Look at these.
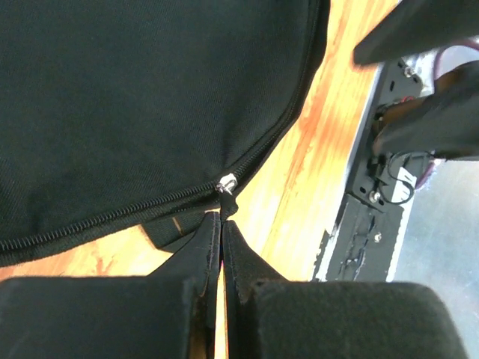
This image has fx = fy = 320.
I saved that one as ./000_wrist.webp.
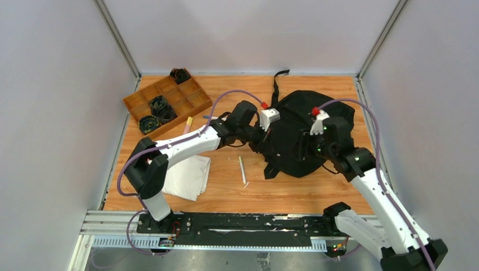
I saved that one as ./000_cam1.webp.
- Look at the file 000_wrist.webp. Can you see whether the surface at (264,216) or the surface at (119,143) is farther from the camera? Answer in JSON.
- {"estimate": "surface at (264,216)"}
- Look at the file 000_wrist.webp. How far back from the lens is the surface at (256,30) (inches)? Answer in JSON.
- {"estimate_in": 8.5}
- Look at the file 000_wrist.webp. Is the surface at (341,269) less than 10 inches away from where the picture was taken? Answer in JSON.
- {"estimate": false}
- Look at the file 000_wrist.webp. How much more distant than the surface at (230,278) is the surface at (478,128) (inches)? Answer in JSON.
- {"estimate_in": 1.5}
